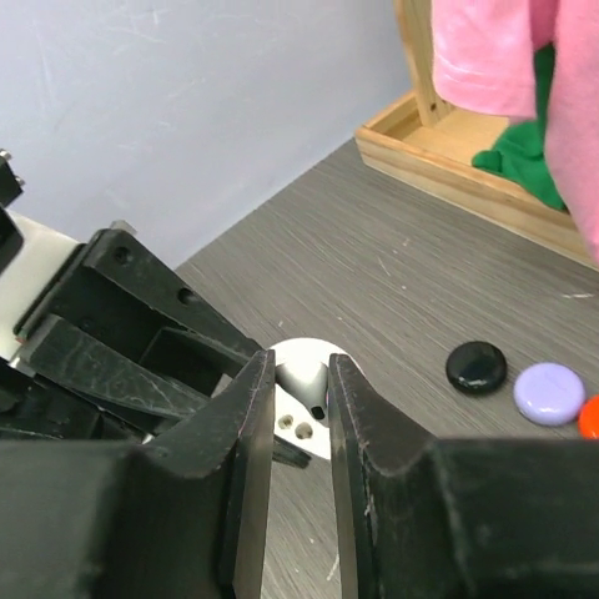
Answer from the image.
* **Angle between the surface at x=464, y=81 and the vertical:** 12 deg
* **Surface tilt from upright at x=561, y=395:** 85 deg
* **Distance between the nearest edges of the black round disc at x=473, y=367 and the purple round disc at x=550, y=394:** 0.013 metres
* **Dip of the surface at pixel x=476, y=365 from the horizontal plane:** 1 deg
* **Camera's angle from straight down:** 48 deg
